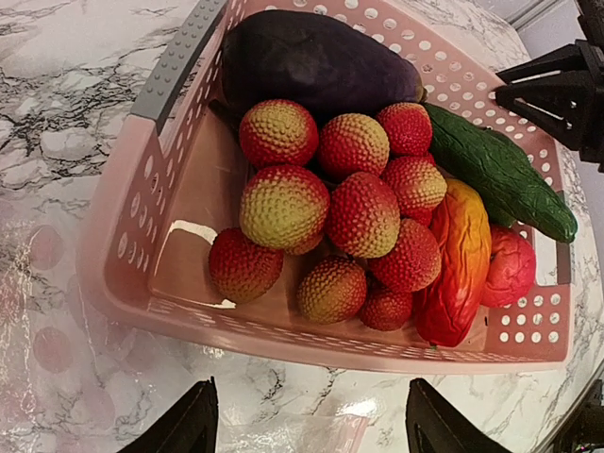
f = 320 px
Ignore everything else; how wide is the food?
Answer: About 33 millimetres across.
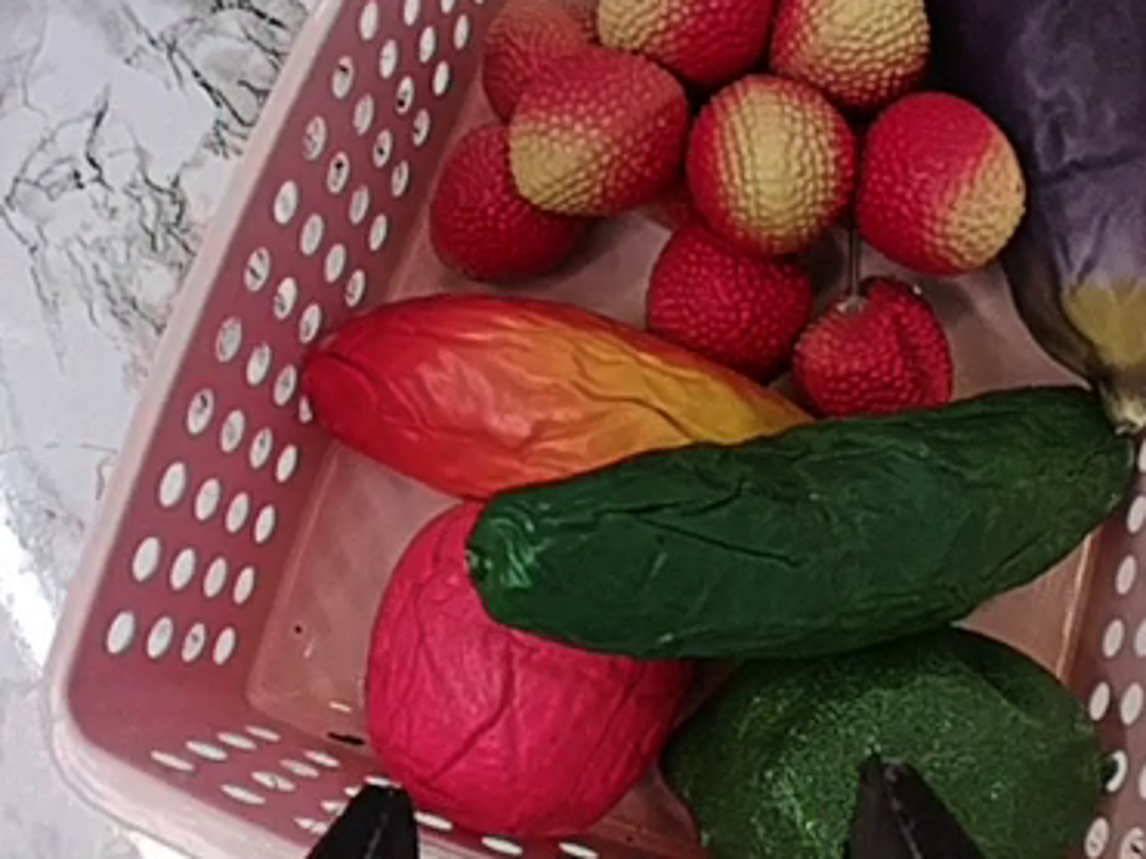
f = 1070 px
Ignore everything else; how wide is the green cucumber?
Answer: About 38 millimetres across.
